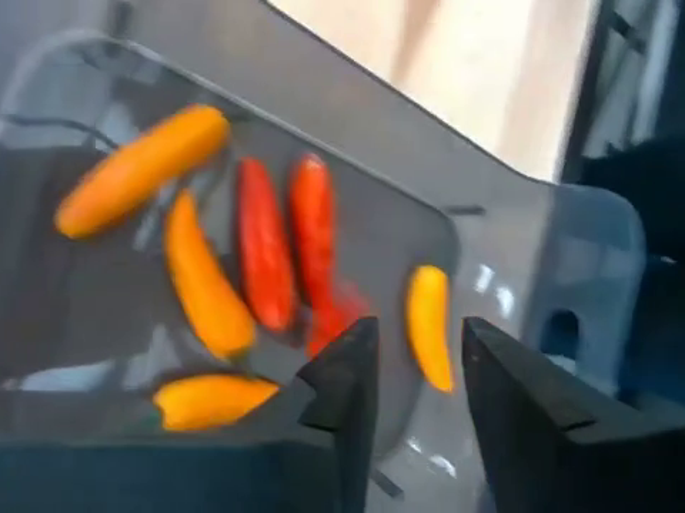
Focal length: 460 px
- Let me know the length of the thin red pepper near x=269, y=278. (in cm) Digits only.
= 6.0
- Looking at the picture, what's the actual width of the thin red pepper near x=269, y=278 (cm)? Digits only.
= 1.5
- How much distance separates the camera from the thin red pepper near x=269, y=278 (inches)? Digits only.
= 6.2
